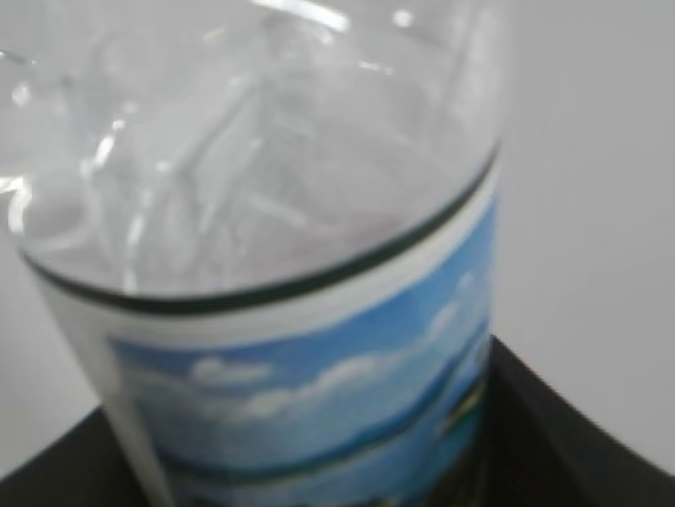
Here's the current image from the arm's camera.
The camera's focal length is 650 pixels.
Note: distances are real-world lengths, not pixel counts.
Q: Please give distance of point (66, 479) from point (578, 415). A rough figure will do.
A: 7 cm.
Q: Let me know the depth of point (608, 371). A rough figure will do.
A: 28 cm.
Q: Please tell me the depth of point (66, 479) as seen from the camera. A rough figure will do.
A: 8 cm.
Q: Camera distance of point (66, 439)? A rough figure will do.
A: 8 cm.
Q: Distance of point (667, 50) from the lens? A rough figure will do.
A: 28 cm.
